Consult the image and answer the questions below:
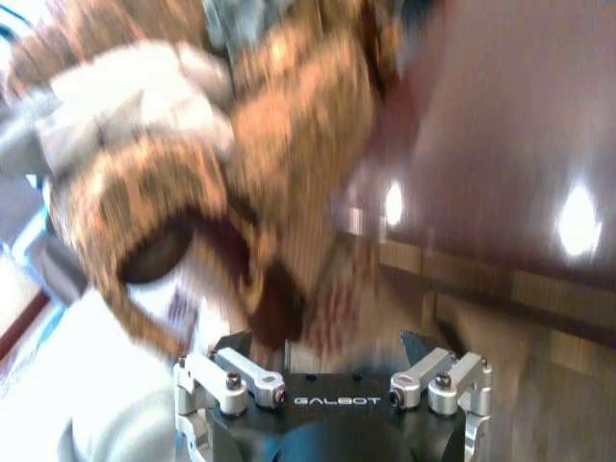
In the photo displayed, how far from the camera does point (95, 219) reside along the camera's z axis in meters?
0.55

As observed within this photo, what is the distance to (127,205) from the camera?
0.56 metres

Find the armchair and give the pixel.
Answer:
(298, 130)

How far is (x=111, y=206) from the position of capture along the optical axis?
556 millimetres
